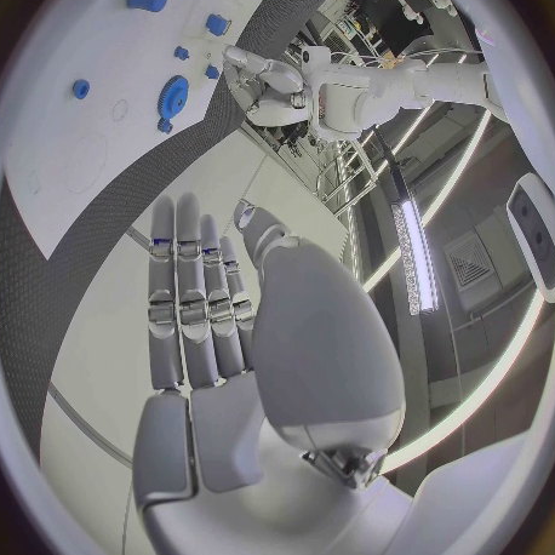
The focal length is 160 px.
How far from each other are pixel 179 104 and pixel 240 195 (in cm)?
116.2

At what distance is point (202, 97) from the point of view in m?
0.247

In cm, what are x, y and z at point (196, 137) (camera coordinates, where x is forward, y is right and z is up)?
(35.9, -22.3, 31.2)

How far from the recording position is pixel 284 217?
1282mm

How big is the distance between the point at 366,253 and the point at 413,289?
2.343m

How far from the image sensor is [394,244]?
2148 mm

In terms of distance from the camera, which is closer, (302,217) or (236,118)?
(236,118)

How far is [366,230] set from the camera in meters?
2.637

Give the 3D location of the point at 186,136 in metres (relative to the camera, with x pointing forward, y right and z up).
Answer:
(0.303, -0.221, 0.274)

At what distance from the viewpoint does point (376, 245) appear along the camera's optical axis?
7.992ft

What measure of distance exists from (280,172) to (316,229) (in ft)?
1.613

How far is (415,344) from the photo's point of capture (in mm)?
1621

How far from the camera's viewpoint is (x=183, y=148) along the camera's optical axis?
13.03 inches

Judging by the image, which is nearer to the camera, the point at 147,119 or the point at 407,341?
the point at 147,119

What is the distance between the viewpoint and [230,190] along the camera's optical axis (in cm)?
125.2

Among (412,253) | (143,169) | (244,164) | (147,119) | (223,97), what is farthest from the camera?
(244,164)

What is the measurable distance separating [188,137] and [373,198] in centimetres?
315.4

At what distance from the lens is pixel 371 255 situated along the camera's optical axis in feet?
8.130

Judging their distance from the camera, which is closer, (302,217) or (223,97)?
(223,97)

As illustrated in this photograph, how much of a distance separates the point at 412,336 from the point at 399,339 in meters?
0.217

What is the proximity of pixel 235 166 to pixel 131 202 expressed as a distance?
3.796 ft

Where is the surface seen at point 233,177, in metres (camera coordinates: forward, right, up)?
(1.235, -0.365, 0.664)

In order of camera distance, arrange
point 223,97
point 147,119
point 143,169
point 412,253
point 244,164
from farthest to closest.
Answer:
point 244,164, point 412,253, point 223,97, point 143,169, point 147,119
